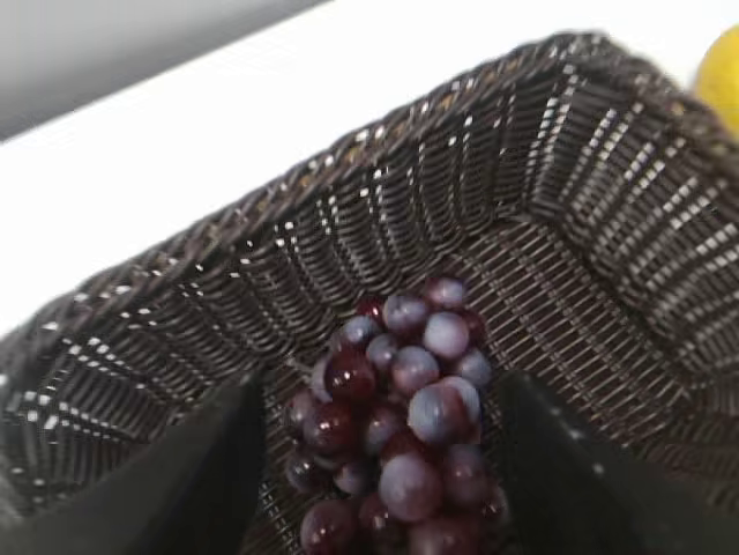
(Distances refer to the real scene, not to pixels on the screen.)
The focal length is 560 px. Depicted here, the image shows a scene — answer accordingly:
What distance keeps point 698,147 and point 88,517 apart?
0.201 meters

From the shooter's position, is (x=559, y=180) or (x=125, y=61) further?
(x=125, y=61)

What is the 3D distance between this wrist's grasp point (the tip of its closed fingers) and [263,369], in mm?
162

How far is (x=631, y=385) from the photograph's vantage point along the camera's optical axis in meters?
0.252

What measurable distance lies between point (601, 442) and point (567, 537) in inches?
0.59

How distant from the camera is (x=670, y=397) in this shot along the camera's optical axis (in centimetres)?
24.9

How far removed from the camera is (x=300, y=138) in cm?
34.2

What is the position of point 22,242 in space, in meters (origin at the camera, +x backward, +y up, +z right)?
(-0.321, 0.011, -0.197)

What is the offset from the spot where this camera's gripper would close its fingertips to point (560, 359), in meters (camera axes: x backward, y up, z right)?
(-0.140, -0.012, 0.083)

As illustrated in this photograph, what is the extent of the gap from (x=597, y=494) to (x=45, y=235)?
12.96 inches

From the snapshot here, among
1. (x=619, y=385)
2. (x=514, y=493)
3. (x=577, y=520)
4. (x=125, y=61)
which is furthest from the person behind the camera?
(x=125, y=61)

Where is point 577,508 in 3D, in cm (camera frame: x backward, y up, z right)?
(-7.9, -3.4, 2.8)

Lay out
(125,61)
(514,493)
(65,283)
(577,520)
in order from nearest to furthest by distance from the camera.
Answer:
1. (577,520)
2. (514,493)
3. (65,283)
4. (125,61)

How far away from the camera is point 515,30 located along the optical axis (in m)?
0.371

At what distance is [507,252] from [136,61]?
0.906 feet

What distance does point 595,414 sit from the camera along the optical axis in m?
0.249

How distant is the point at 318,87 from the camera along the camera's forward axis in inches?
13.99

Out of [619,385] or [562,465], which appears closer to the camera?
[562,465]

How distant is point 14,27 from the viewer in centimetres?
33.1

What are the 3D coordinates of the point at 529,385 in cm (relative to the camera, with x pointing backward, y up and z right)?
(-10.8, -2.4, 3.0)

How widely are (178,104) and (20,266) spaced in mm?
130

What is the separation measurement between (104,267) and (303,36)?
18.9 cm

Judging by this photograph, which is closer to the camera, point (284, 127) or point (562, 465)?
point (562, 465)

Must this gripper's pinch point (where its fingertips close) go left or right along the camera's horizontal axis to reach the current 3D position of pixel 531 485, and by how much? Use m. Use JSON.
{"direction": "right", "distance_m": 0.026}

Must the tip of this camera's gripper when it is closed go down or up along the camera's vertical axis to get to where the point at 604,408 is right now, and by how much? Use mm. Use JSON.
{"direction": "down", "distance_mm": 32}

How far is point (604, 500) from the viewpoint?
0.073 m

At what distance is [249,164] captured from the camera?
1.101ft
